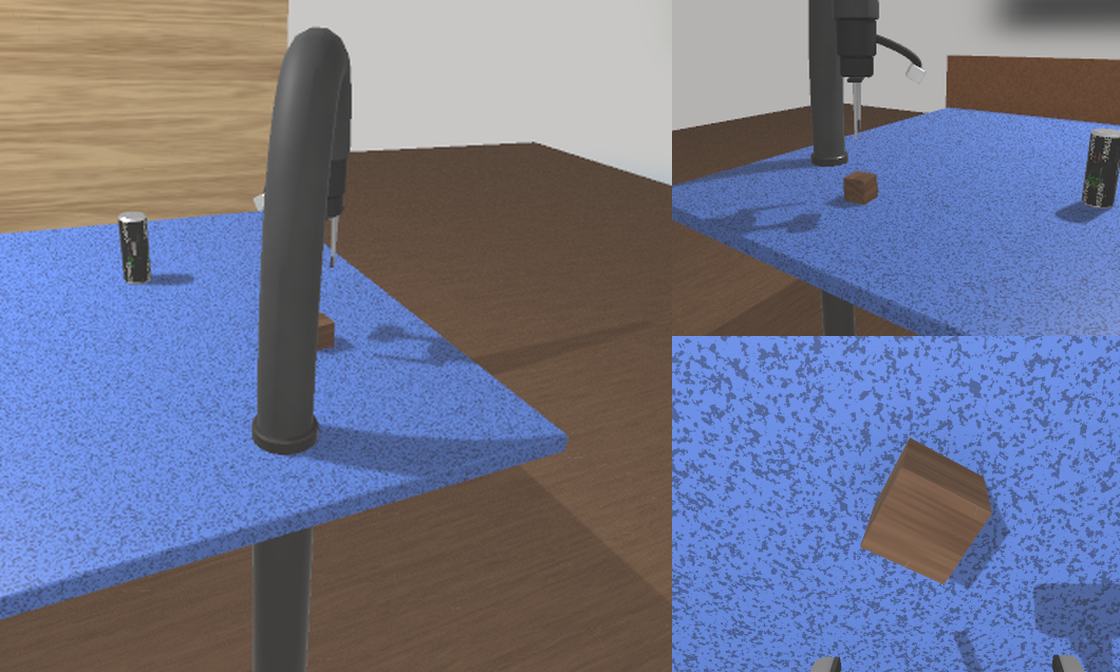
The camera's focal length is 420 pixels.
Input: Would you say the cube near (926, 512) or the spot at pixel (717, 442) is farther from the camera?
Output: The spot at pixel (717, 442).
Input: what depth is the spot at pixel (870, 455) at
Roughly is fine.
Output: 23 cm.
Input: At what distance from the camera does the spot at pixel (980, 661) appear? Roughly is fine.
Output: 29 cm.
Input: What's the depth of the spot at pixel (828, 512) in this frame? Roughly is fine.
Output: 25 cm.
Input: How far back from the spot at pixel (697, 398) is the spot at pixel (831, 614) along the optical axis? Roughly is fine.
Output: 5 cm.
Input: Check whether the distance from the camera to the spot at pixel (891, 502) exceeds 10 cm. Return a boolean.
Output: True
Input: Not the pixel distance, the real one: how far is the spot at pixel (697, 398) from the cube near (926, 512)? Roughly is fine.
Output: 13 cm.
